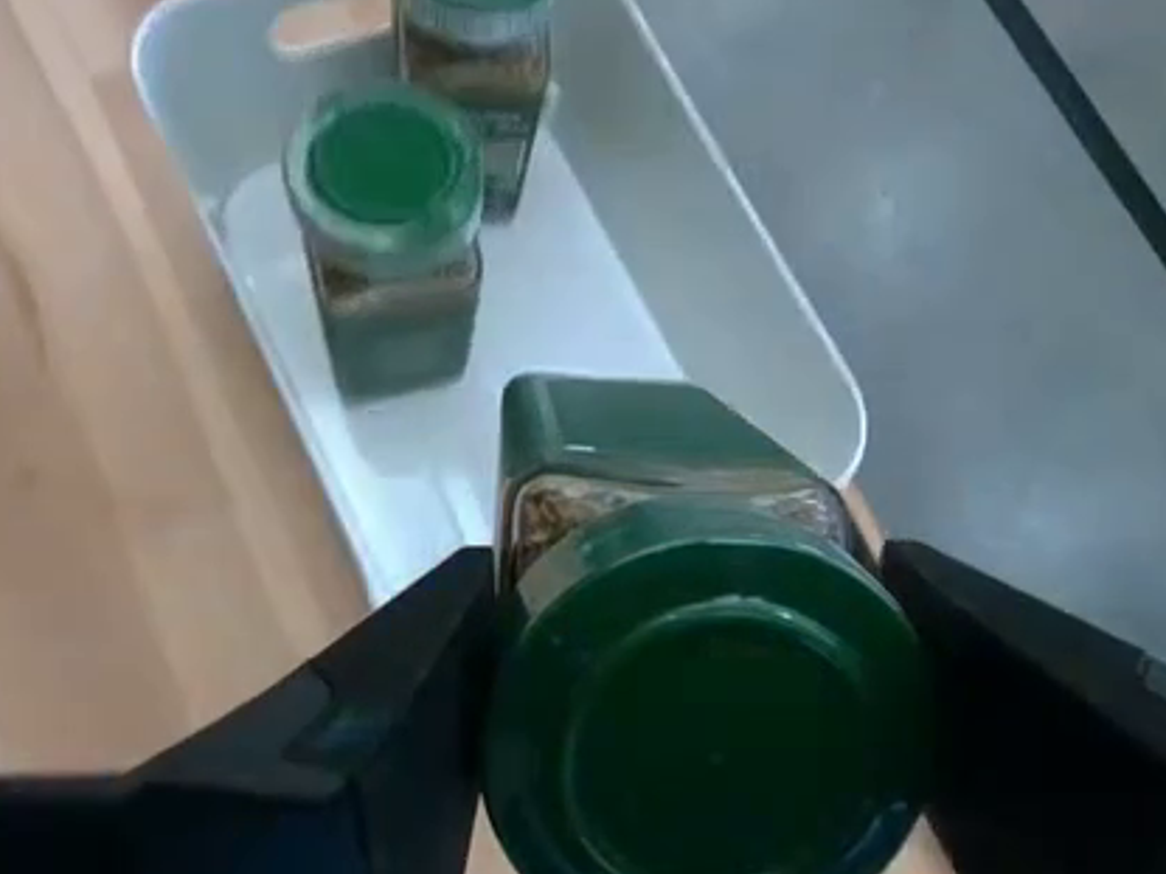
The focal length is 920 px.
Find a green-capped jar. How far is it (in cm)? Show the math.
Position in the image: (709, 720)
Edges: (504, 656), (925, 677)
Size in pixels = √((925 - 504)² + (677 - 656)²) = 422 px
True size ≈ 4.0 cm
Distance = focal length × true size / size in pixels = 920 × 4.0 / 422 = 8.7 cm
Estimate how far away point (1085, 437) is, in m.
1.376
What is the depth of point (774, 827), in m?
0.087
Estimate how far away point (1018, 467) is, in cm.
133.9
